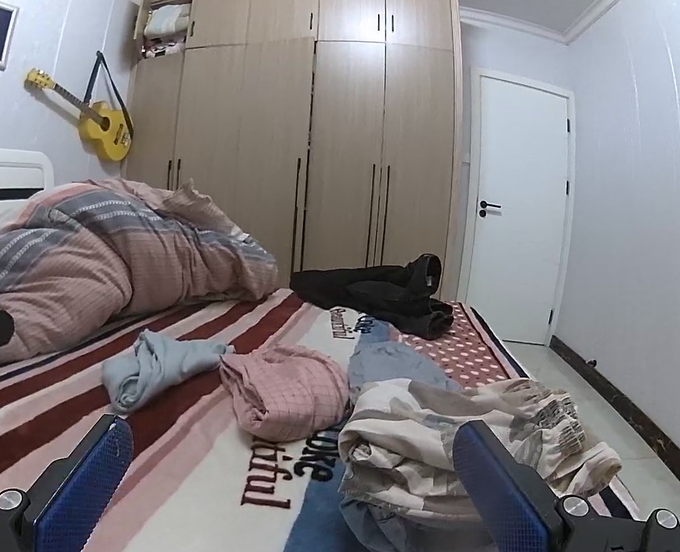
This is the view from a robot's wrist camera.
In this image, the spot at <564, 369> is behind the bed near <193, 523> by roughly 2.00 metres.
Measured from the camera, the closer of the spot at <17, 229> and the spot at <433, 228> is the spot at <17, 229>.
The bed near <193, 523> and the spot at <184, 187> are 0.94 metres apart.
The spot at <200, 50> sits 2.09 metres from the camera.
